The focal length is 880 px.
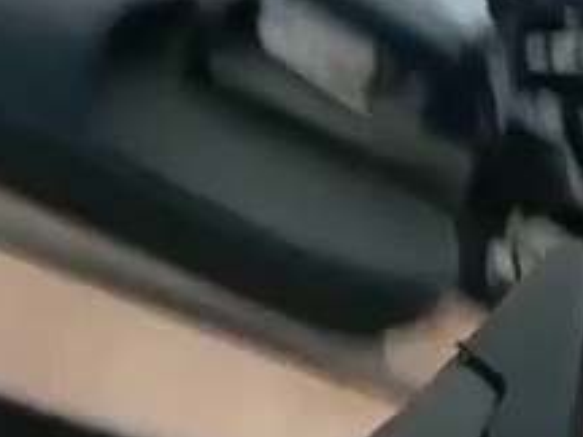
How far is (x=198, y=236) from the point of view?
0.300 meters

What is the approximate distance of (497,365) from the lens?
0.072 m

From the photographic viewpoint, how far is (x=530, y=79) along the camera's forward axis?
53.3cm

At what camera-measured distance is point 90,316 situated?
0.257 meters

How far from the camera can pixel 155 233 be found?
0.986 ft

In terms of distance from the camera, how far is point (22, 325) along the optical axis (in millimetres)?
244

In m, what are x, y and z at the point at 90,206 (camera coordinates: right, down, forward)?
(-0.061, -0.005, 0.302)

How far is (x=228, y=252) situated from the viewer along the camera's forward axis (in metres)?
0.300

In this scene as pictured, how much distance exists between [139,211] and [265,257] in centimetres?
4.2

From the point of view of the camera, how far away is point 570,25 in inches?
20.96

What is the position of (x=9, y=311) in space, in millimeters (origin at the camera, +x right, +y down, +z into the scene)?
(-68, 23, 247)

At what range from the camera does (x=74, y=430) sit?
0.724ft

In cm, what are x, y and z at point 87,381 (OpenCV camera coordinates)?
(-4.7, 3.9, 23.3)
